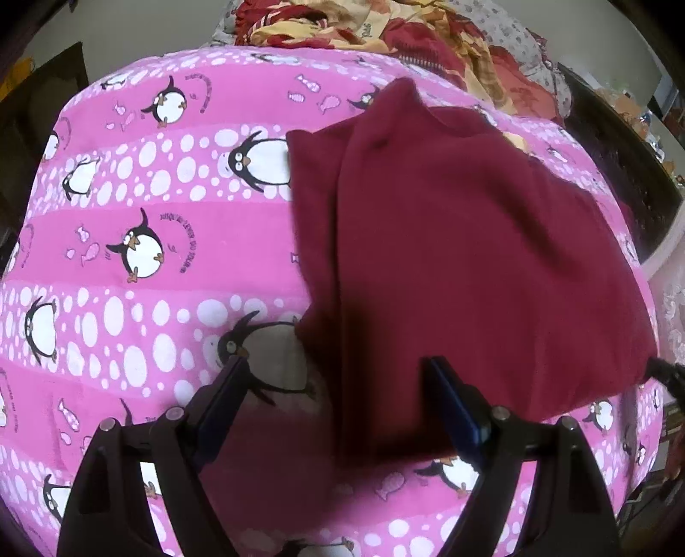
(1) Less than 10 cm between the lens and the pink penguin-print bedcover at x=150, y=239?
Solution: No.
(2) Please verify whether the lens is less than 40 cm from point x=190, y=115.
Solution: Yes.
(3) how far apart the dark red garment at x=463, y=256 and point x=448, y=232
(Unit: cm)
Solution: approx 1.7 cm
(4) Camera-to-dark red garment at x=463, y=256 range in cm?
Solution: Roughly 14.0 cm from the viewpoint.
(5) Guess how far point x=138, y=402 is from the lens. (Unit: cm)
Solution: Point x=138, y=402 sits about 11.0 cm away.
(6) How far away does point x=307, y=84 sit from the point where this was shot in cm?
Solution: Close to 17.3 cm.
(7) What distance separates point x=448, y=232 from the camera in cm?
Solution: Approximately 14.3 cm.
